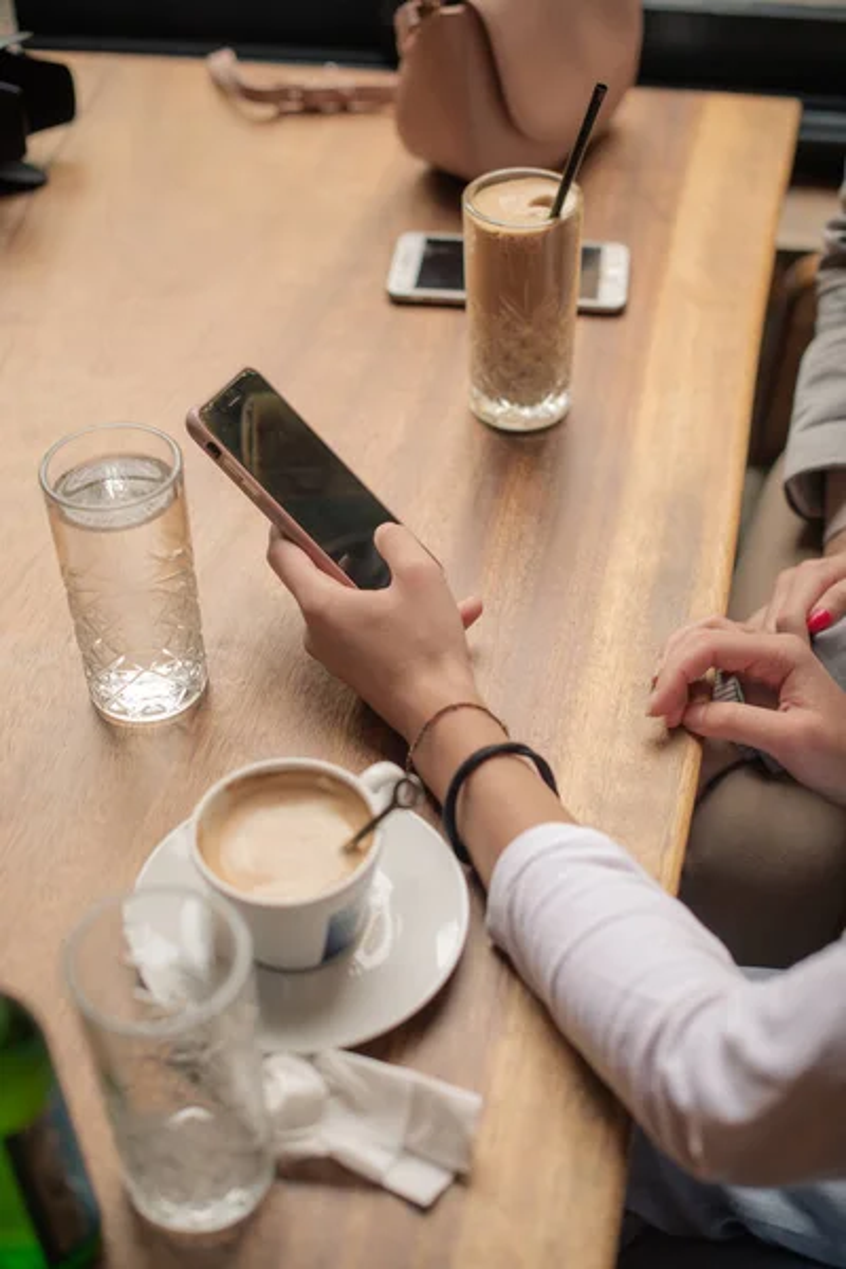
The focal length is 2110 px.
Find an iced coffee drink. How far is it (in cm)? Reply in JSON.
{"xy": [521, 297], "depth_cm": 112.2}
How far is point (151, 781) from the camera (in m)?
0.941
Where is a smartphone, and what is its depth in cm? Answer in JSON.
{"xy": [445, 273], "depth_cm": 128.0}
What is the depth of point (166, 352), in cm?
121.3
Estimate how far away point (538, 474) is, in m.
1.128
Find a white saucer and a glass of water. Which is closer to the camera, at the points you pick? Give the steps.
White saucer: at (381, 952), depth ~ 86.5 cm
Glass of water: at (178, 1054), depth ~ 76.4 cm
Compare the depths: 76.4 < 86.5
Closer: glass of water
